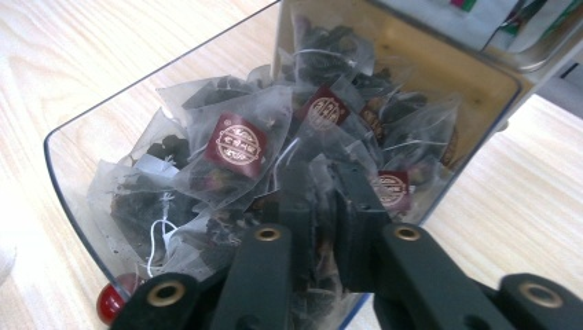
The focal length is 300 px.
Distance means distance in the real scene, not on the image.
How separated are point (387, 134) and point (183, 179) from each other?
0.098 m

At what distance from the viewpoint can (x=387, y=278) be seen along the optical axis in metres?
0.064

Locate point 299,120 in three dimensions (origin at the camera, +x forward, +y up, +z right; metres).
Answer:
(0.135, 0.020, 0.004)

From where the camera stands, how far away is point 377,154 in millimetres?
142

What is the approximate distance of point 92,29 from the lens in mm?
249

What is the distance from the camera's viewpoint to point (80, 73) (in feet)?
0.711

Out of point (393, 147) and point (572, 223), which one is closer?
point (393, 147)

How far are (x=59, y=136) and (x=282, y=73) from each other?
102 millimetres

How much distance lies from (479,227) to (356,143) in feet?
0.378

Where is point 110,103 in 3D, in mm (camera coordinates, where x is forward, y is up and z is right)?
(117, 24, -71)

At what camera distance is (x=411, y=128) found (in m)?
0.144

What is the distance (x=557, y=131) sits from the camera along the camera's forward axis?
0.262 meters

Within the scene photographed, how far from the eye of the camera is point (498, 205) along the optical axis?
201 mm

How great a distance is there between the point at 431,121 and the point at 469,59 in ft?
0.104

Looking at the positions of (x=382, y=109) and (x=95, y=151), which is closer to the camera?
(x=95, y=151)

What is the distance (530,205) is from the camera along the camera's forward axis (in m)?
0.206
